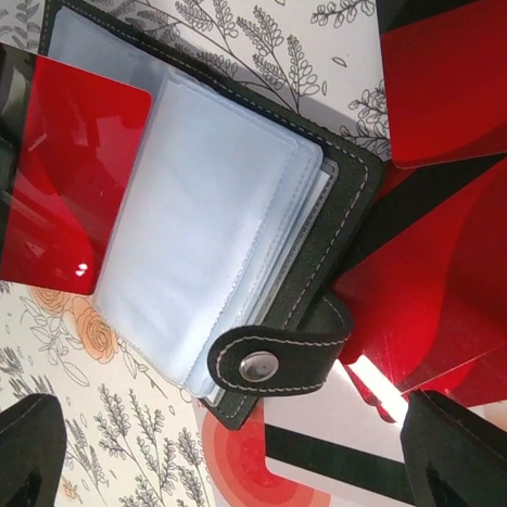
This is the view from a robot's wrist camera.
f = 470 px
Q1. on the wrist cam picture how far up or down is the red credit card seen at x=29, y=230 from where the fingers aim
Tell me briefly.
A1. That's 0.7cm up, gripper frame.

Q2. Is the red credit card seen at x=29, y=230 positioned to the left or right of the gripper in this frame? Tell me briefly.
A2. Left!

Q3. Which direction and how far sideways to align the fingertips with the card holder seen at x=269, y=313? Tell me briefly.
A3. I'd say 0.9cm to the right.

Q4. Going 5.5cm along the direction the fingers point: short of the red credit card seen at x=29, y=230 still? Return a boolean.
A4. True

